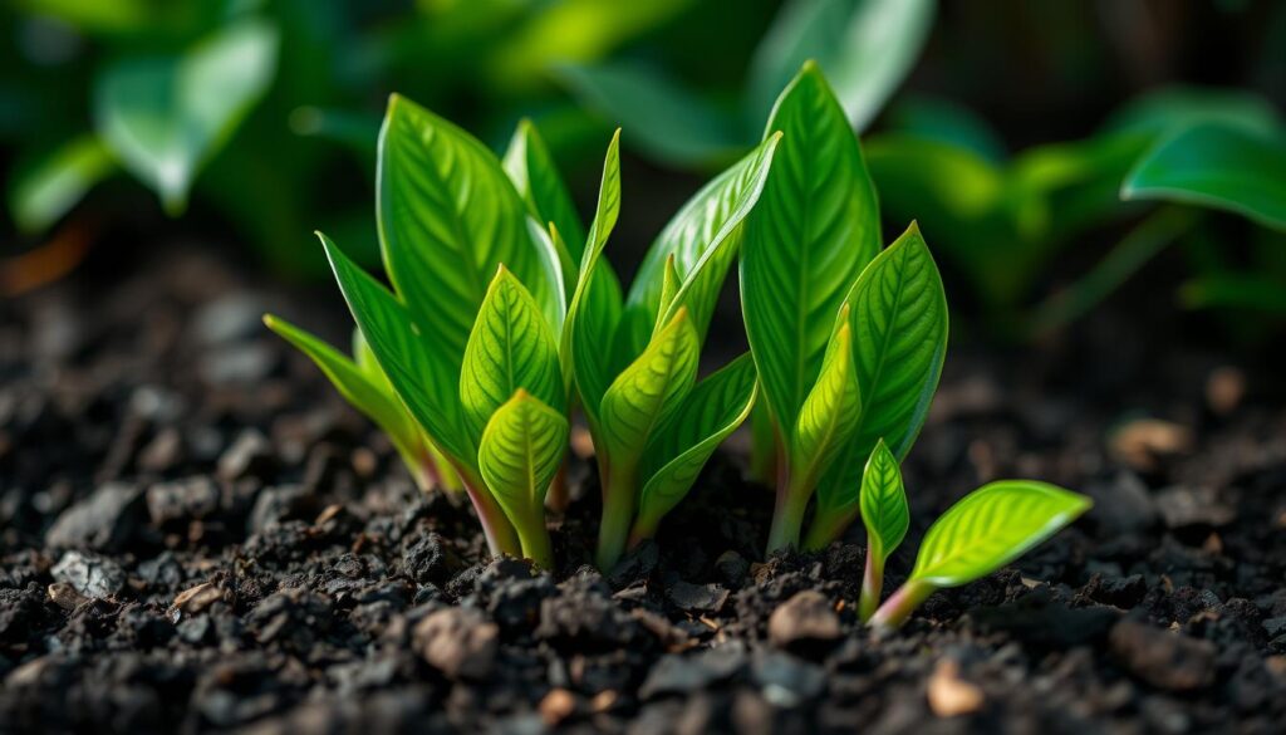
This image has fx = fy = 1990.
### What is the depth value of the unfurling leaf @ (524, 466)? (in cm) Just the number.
28.9

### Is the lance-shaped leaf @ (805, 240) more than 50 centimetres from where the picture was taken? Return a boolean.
False

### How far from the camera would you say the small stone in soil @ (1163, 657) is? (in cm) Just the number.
27.5

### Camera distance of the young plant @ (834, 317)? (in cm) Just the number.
30.6

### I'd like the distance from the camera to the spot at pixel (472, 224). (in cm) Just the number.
31.1

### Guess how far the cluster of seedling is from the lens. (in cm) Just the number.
30.5

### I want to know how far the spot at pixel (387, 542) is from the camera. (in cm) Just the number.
32.3

